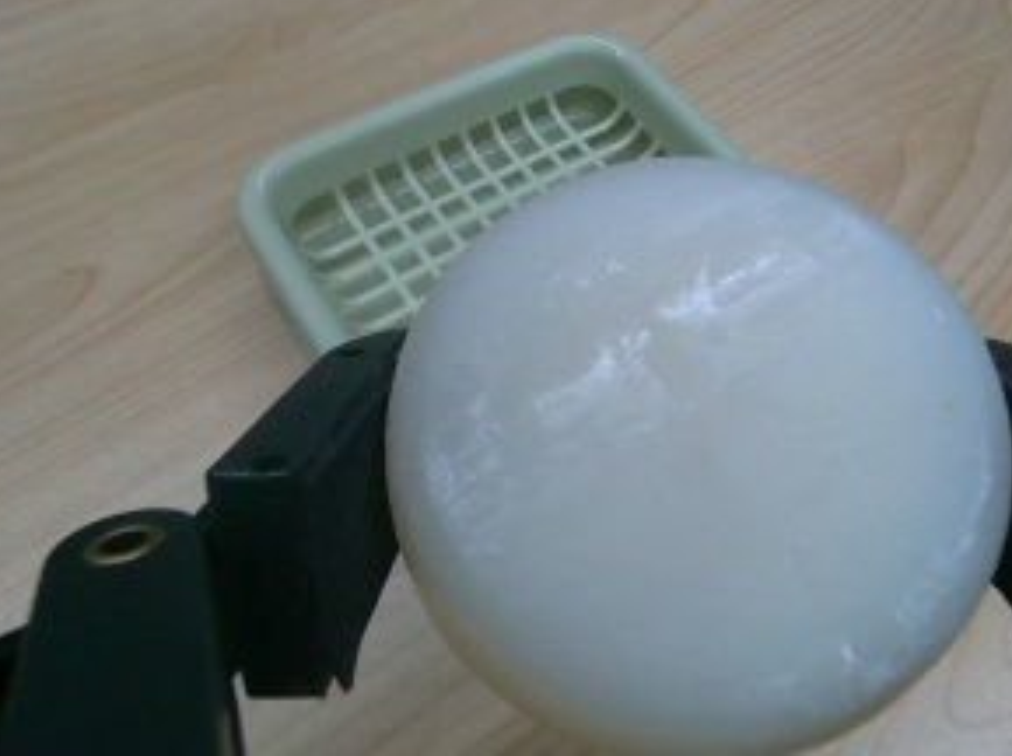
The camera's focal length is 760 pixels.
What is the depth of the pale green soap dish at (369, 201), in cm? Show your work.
Real size ≈ 12.1 cm
Opposite edges: (263, 276), (661, 77)
Apparent size = √((661 - 263)² + (276 - 77)²) = 445 px
Distance = focal length · real size / apparent size = 760 · 12.1 / 445 = 20.7 cm
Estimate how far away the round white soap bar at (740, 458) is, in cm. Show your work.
Real size ≈ 6.1 cm
Opposite edges: (390, 458), (1010, 458)
Apparent size = 1010 - 390 = 620 px
Distance = focal length · real size / apparent size = 760 · 6.1 / 620 = 7.5 cm
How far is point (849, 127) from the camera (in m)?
0.263
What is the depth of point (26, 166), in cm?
22.1
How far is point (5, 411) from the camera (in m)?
0.185
